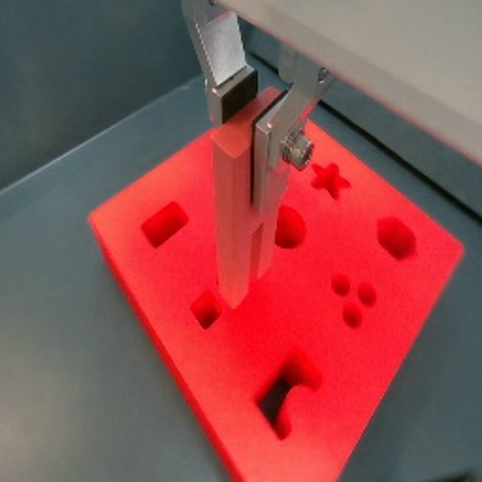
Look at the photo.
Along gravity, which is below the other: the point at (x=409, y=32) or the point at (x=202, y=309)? the point at (x=202, y=309)
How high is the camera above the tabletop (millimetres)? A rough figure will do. 237 mm
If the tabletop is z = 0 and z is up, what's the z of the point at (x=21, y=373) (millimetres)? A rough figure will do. 0 mm
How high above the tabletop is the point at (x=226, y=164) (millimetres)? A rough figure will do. 153 mm
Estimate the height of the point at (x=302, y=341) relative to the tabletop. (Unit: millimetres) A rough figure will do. 49 mm
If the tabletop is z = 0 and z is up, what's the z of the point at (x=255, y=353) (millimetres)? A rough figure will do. 49 mm
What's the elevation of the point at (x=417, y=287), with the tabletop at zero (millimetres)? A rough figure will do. 48 mm
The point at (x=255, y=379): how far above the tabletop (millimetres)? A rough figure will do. 49 mm
